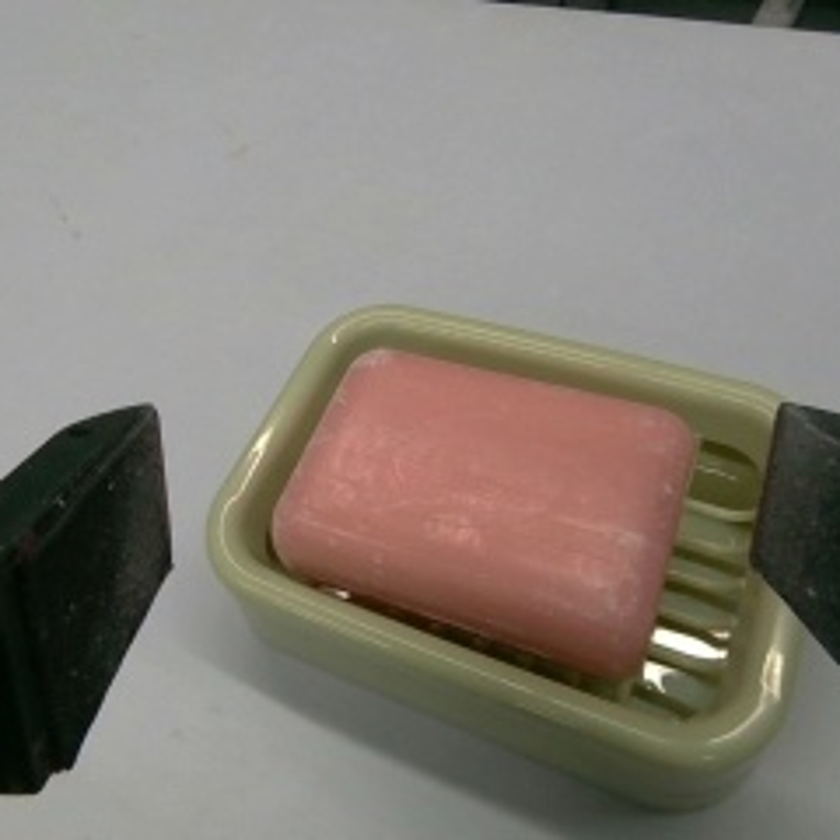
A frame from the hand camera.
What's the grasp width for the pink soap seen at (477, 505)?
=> about 2.1 in
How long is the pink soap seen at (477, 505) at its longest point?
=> about 2.9 in
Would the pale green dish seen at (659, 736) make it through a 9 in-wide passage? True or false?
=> true
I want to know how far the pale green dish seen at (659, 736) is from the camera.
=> about 5.1 in
